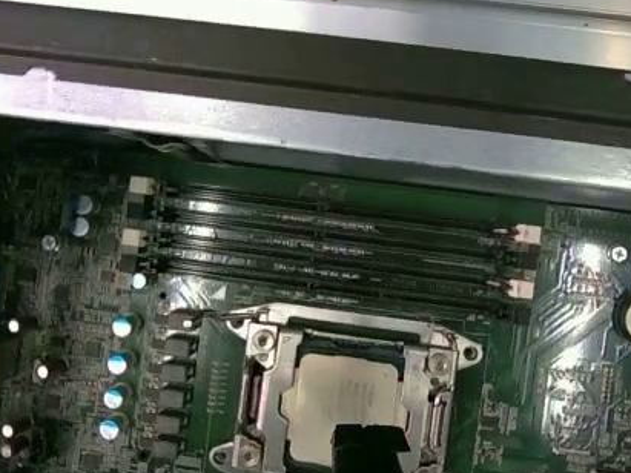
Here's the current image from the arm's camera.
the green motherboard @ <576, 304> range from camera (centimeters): 24.2
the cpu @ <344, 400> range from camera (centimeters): 24.1
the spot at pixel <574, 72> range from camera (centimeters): 9.3
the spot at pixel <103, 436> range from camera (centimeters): 25.0
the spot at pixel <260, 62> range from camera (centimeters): 9.7
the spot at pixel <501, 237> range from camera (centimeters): 23.9
